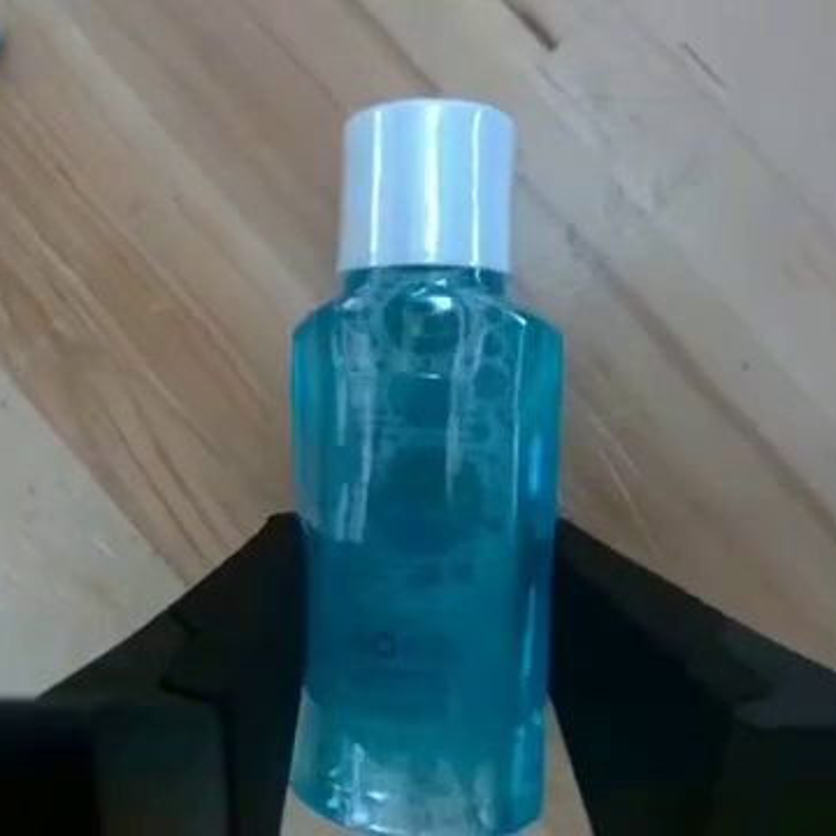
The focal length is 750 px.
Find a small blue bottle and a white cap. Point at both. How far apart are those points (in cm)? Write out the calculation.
Small blue bottle: pixel (423, 465), depth ≈ 8.4 cm
White cap: pixel (428, 182), depth ≈ 8.6 cm
Gap in the image plane ≈ 3.2 cm
Depth gap = 8.6 - 8.4 = 0.2 cm
Total distance = sqrt(gap in the image plane^2 + depth gap^2) = sqrt(3.2^2 + 0.2^2) = 3.2 cm
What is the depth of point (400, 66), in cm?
9.8
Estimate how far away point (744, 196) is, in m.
0.10
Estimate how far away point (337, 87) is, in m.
0.10
